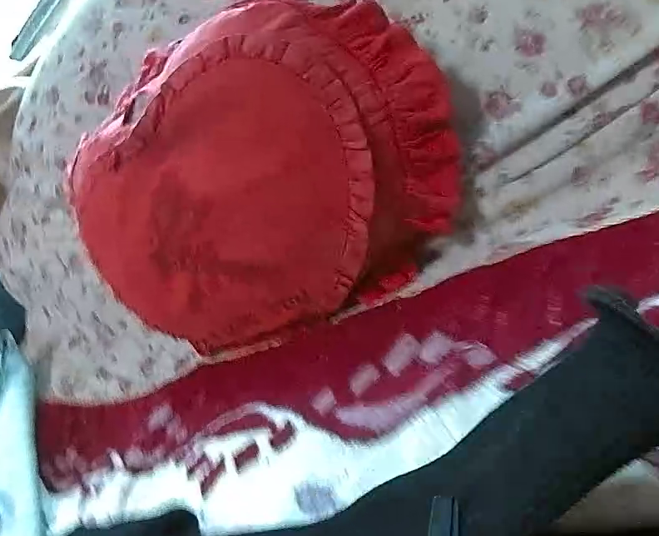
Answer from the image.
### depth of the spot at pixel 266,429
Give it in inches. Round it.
13 inches.

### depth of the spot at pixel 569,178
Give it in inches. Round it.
16 inches.

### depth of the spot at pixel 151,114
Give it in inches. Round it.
16 inches.

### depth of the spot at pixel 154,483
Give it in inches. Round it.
15 inches.

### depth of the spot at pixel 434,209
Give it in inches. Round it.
17 inches.

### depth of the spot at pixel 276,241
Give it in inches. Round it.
17 inches.

